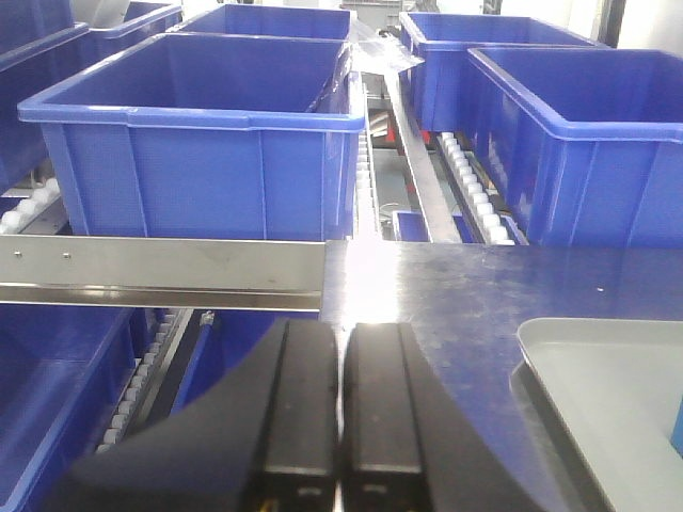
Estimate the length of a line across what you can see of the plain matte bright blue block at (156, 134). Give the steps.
Real span: about 31.8 cm
Opposite edges: (44, 131), (357, 140)
Apparent span = sqrt((357 - 44)^2 + (140 - 131)^2) = 313 px
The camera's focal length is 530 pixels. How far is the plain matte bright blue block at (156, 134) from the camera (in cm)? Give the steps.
Depth = focal length * real span / apparent span = 530 * 31.8 / 313 = 53.8 cm
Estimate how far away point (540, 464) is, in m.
0.295
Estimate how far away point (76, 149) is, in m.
0.551
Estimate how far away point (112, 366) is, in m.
1.034
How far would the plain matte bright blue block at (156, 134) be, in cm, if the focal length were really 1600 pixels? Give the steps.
Depth = focal length * real span / apparent span = 1600 * 31.8 / 313 = 162.6 cm
